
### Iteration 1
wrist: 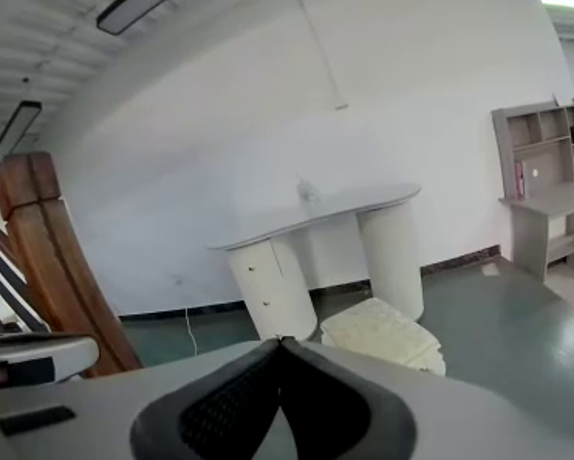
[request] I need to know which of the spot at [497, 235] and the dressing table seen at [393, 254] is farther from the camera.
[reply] The spot at [497, 235].
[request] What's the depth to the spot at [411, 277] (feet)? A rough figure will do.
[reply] 4 feet.
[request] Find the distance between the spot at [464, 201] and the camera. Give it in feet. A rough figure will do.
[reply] 4 feet.

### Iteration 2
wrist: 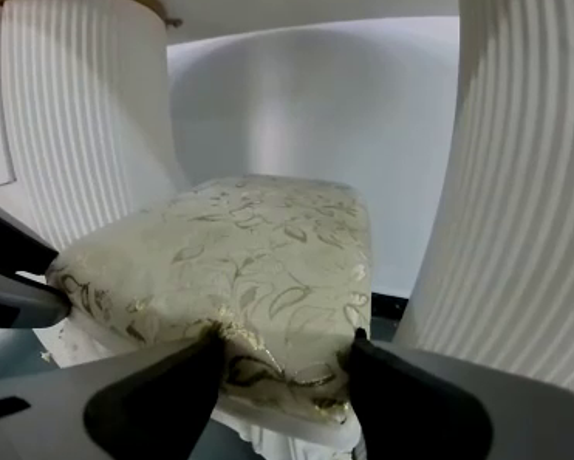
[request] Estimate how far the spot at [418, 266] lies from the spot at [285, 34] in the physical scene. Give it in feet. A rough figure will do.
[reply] 2 feet.

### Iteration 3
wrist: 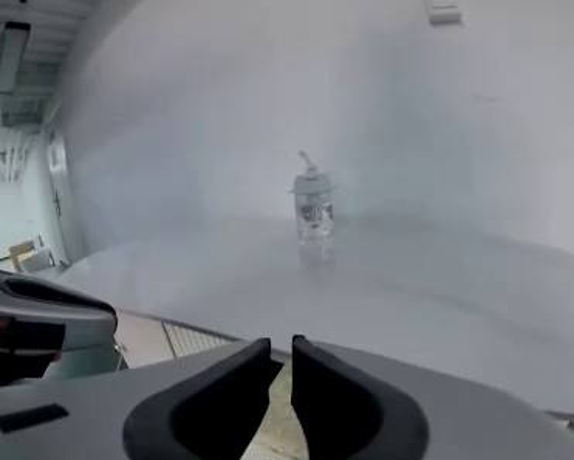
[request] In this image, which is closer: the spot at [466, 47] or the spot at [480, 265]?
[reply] The spot at [480, 265].
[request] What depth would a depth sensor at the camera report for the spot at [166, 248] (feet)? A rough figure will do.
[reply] 2 feet.
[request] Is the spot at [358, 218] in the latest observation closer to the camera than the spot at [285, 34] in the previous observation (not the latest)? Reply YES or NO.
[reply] NO.
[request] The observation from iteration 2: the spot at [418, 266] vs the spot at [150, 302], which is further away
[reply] The spot at [418, 266].
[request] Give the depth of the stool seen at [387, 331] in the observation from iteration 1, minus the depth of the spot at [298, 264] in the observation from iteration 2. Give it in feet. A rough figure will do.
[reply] 2 feet.
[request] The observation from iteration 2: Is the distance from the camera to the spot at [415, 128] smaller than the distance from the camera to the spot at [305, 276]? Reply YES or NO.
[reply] NO.
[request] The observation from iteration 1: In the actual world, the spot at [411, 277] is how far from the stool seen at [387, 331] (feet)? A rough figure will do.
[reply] 2 feet.
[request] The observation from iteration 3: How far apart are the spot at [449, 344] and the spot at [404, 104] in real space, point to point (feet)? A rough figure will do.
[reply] 2 feet.
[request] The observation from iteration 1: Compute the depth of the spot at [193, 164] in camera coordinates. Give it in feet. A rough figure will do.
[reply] 5 feet.
